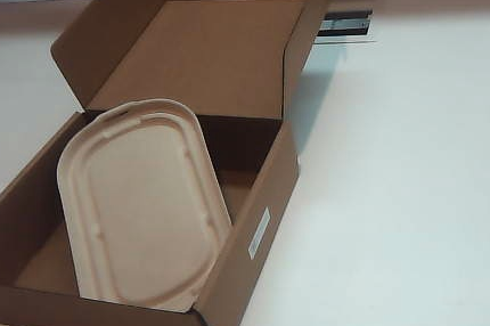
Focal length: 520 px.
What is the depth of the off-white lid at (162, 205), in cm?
41.1
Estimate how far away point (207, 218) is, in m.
0.390
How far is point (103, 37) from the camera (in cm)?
49.0
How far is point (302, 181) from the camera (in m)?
0.456
